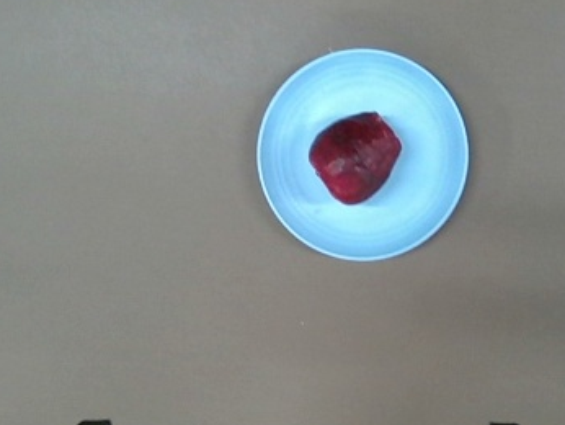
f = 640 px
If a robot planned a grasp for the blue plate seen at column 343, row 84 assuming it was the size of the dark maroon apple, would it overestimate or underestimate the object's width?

underestimate

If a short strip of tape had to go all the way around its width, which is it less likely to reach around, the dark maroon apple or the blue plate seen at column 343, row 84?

the blue plate

